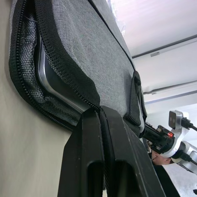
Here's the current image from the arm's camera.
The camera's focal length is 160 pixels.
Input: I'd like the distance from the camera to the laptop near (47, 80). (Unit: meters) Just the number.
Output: 0.091
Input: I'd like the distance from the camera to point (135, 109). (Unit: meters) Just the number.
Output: 0.218
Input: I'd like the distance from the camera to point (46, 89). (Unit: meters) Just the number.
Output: 0.094
